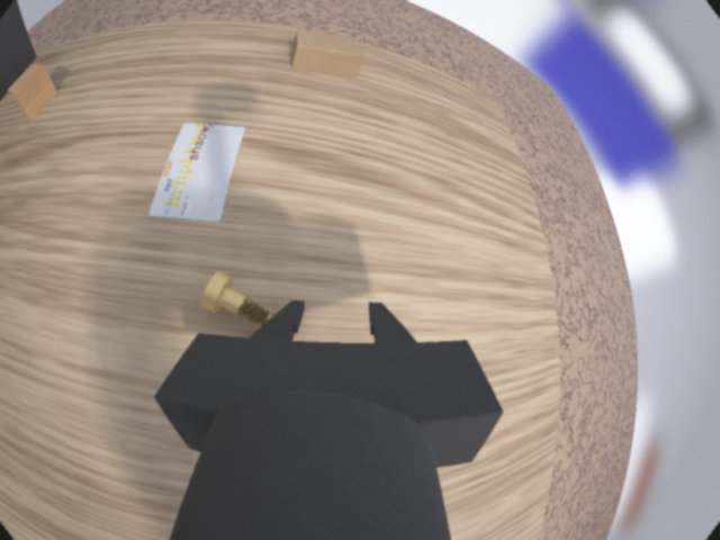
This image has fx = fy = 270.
Looking at this photo, is the box at pixel (326, 54) farther from the camera than the card at pixel (198, 172)?
yes

Looking at this photo, is the bolt at pixel (231, 299) farther from the camera than point (159, 78)?
no

Looking at this photo, is point (285, 129) farther from the camera than point (255, 276)?
yes

